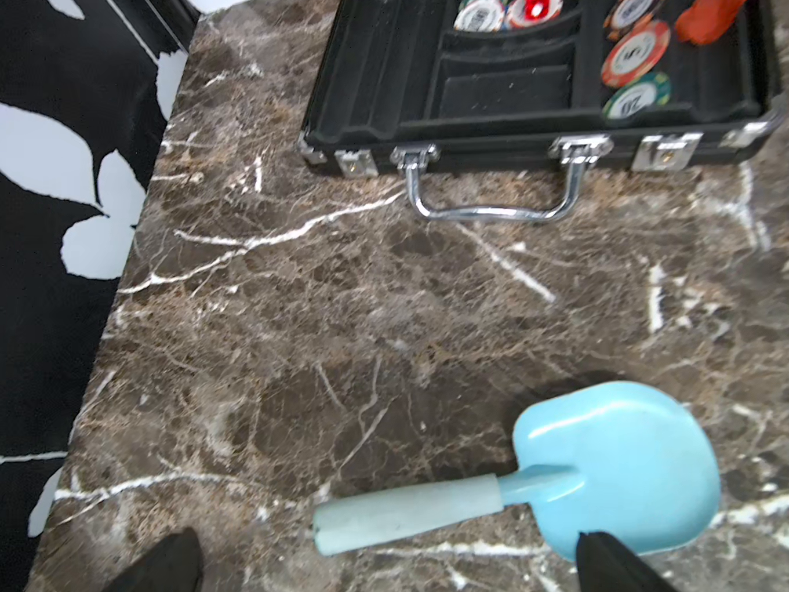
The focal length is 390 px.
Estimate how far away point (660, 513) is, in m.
0.18
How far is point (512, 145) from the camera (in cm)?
24.7
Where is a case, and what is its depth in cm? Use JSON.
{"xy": [436, 98], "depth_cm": 29.6}
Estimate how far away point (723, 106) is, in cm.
22.8
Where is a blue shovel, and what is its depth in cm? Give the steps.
Location: (617, 472)
Opposite edges: (354, 496), (715, 458)
Apparent size = √((715 - 354)² + (496 - 458)²) = 363 px
Actual size ≈ 17.7 cm
Distance = focal length × actual size / apparent size = 390 × 17.7 / 363 = 19.0 cm
